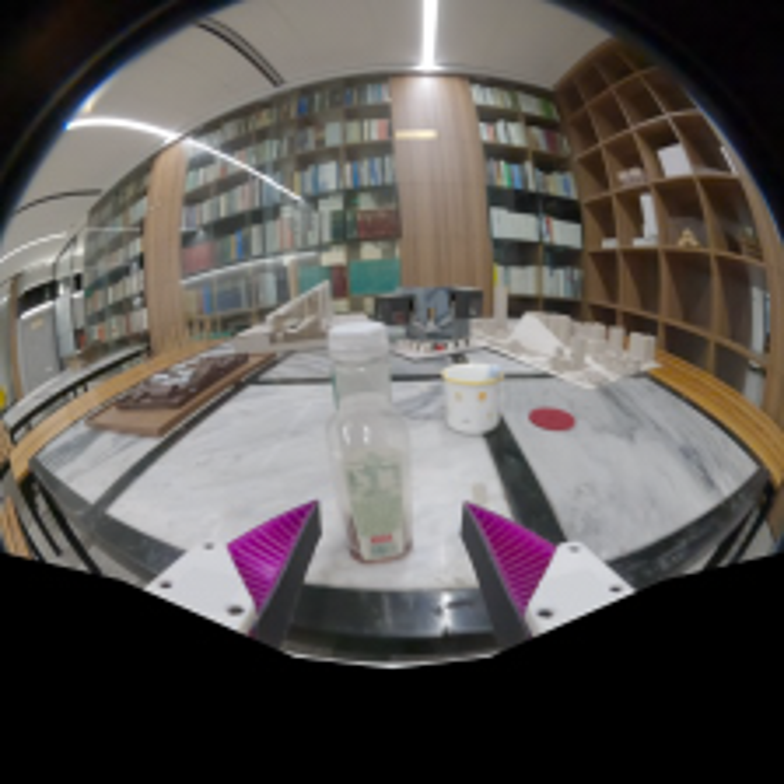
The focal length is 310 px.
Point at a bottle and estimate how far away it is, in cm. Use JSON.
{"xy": [365, 435], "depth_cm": 20.4}
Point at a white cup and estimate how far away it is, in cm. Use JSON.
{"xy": [470, 397], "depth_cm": 43.8}
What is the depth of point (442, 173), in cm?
204.8
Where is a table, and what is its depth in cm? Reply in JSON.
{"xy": [631, 456], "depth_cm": 34.8}
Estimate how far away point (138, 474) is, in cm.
35.8
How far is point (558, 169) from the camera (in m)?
2.056
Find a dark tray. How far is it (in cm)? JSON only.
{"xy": [183, 386], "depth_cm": 62.4}
